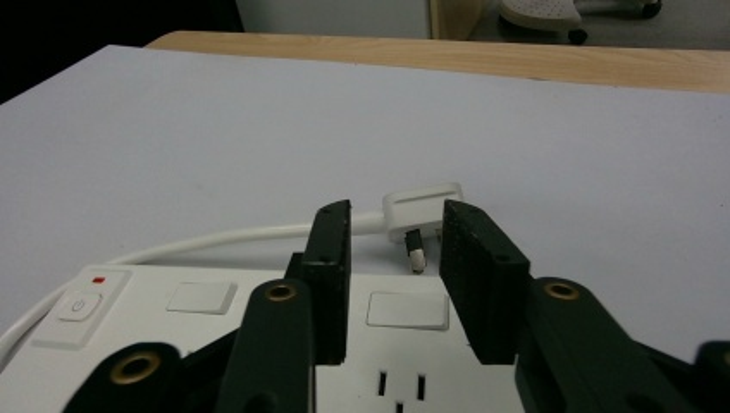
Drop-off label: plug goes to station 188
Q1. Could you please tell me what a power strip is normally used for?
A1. Powering several electrical devices

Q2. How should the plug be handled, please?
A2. Grip its body, not the prongs or cable.

Q3. Depth to the white power strip located at [204, 315], please. Measure in centimeters.
A3. 15.3

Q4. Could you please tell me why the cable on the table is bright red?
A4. The cable is actually white, not bright red.

Q5. The white plug located at [417, 210] — depth (centimeters)?
A5. 16.1

Q6. Is the separation between the surface at [408, 384] and the camera under 20 cm? Answer yes or no.
A6. yes

Q7. Next, the distance between the surface at [62, 155] and the surface at [205, 57]. Measure in centimeters.
A7. 17.8

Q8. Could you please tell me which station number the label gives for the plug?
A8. Station 188

